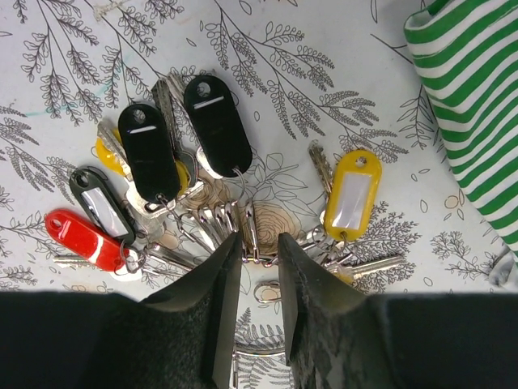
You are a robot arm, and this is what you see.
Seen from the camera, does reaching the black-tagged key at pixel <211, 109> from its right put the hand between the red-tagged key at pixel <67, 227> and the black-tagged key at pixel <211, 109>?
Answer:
No.
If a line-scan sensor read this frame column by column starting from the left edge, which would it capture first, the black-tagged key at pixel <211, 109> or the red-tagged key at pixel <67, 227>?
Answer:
The red-tagged key.
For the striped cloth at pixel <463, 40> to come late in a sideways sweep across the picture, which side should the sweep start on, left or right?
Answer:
Left.
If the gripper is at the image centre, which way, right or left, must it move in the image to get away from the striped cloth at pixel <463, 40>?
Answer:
Left.
